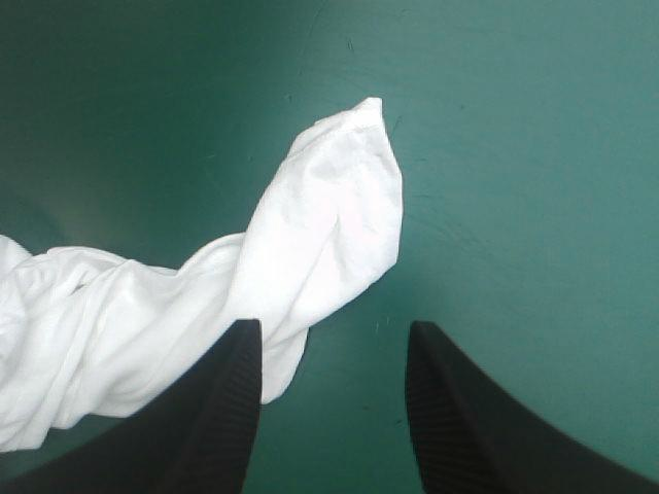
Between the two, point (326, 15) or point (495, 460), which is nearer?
point (495, 460)

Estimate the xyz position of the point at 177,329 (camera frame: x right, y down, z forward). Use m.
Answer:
(-0.085, 0.060, 0.288)

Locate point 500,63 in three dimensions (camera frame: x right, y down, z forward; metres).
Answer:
(0.098, -0.091, 0.291)

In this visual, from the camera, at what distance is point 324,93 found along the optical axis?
0.982 ft

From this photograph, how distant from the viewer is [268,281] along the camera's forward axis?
10.97 inches

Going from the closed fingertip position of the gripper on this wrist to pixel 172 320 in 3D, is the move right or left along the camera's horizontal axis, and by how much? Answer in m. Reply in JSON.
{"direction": "left", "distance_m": 0.090}

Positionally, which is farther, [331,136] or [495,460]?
[331,136]

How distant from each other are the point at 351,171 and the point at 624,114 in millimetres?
154

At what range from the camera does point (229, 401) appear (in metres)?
0.090

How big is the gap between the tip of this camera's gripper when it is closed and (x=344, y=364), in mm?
176

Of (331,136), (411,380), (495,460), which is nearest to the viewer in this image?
(495,460)

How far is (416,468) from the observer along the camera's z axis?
0.934ft

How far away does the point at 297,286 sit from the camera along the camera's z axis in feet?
0.924

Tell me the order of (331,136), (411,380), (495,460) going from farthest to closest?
(331,136) → (411,380) → (495,460)

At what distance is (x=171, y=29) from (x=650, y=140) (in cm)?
28.2

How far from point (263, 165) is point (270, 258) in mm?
59

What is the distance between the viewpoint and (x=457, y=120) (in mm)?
291

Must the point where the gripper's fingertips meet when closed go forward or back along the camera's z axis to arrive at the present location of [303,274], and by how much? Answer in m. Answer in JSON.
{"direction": "forward", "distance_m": 0.161}

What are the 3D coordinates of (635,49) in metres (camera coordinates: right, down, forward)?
(0.171, -0.096, 0.285)

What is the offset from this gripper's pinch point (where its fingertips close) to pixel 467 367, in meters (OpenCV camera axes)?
(0.025, -0.005, -0.027)

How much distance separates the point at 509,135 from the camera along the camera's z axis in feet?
0.946

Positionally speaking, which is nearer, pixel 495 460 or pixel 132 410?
pixel 495 460

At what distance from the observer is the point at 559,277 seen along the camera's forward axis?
0.927 feet

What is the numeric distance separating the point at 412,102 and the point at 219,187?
123 mm

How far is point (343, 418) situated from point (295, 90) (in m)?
0.192

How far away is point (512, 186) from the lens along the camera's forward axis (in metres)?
0.287

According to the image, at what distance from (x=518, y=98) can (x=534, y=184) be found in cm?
5.0
